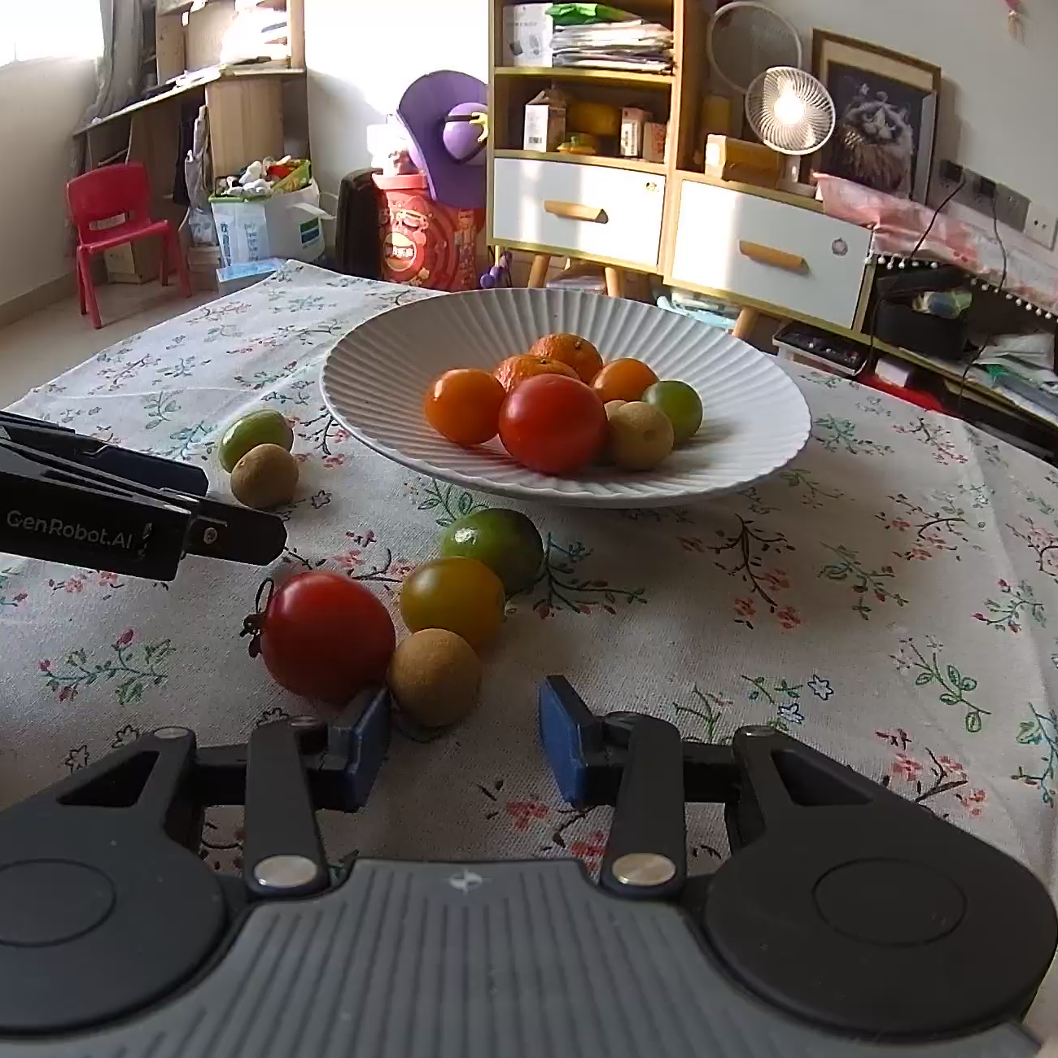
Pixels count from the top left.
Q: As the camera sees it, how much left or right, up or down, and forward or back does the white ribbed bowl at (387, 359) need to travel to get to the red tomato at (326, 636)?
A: left: 1mm; down: 111mm; back: 115mm
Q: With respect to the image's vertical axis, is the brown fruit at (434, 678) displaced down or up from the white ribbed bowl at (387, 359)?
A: down
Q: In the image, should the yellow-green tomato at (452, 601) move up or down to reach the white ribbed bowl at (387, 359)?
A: up
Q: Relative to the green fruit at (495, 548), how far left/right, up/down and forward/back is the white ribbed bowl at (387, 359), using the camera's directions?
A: left: 45mm; up: 88mm; forward: 82mm
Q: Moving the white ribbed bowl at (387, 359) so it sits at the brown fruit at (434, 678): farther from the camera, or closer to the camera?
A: closer
